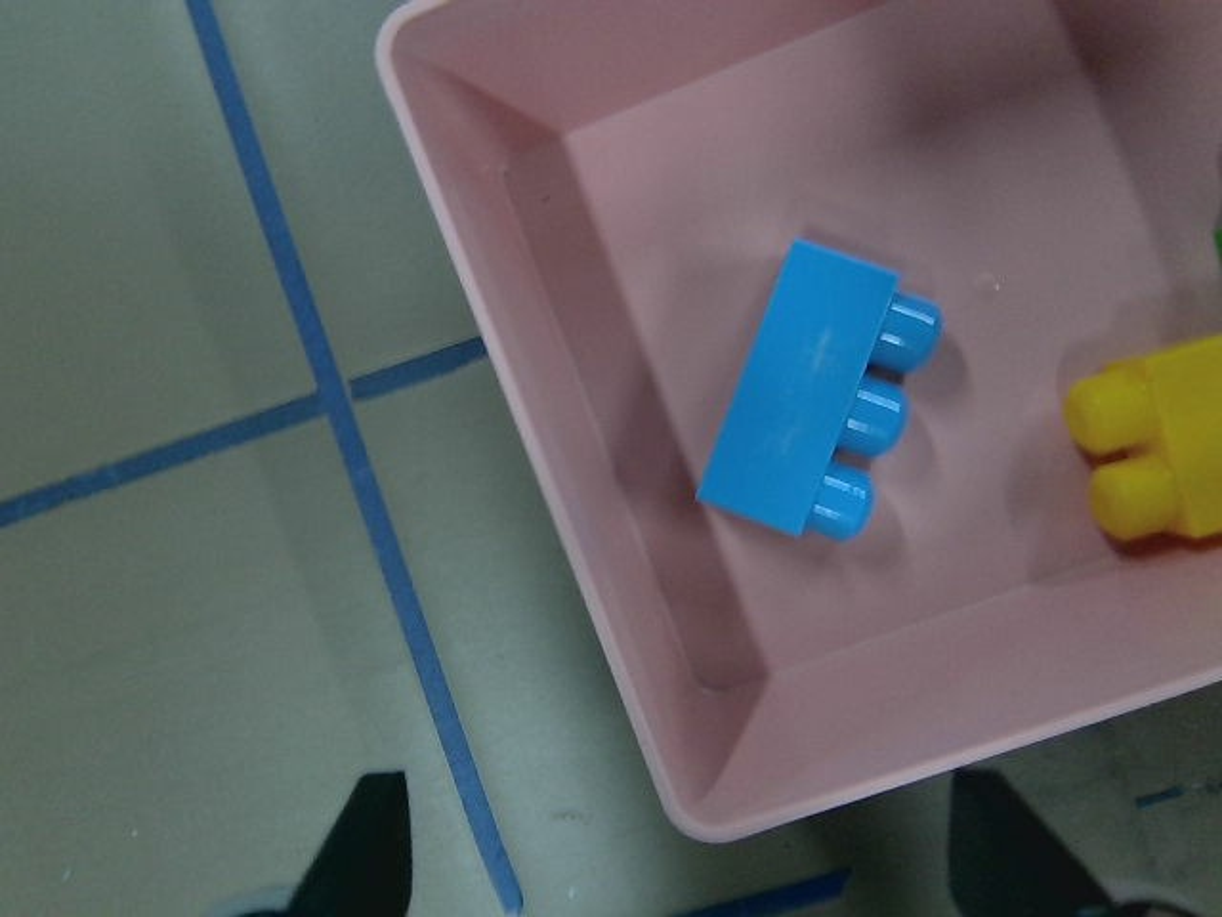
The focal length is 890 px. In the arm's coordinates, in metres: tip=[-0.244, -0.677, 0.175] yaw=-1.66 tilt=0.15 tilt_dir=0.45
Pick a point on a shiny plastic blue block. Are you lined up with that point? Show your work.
Shiny plastic blue block: at (808, 405)
Spot straight below the gripper: (690, 621)
Offset right in the picture ~ 0.041 m
Offset up in the picture ~ 0.078 m
Picture right, in the arm's axes = (cos(yaw), sin(yaw)) = (cos(-1.66), sin(-1.66)) = (-0.089, -0.996)
Picture up, in the arm's axes = (-sin(yaw), cos(yaw)) = (0.996, -0.089)
Move = offset right * picture right + offset up * picture up = 0.041 * (-0.089, -0.996) + 0.078 * (0.996, -0.089) = (0.074, -0.048) m
New position = tip + move = (-0.244, -0.677) + (0.074, -0.048) = (-0.170, -0.725) m
Length of the move = sqrt(0.074**2 + (-0.048)**2) = 0.088 m
Lined up (within 0.02 m)? 0.088 >= 0.02, so no
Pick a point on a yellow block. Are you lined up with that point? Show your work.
Yellow block: at (1148, 415)
Spot straight below the gripper: (690, 621)
Offset right in the picture ~ 0.153 m
Offset up in the picture ~ 0.072 m
Picture right, in the arm's axes = (cos(yaw), sin(yaw)) = (cos(-1.66), sin(-1.66)) = (-0.089, -0.996)
Picture up, in the arm's axes = (-sin(yaw), cos(yaw)) = (0.996, -0.089)
Move = offset right * picture right + offset up * picture up = 0.153 * (-0.089, -0.996) + 0.072 * (0.996, -0.089) = (0.058, -0.159) m
New position = tip + move = (-0.244, -0.677) + (0.058, -0.159) = (-0.186, -0.836) m
Length of the move = sqrt(0.058**2 + (-0.159)**2) = 0.169 m
Lined up (within 0.02 m)? 0.169 >= 0.02, so no
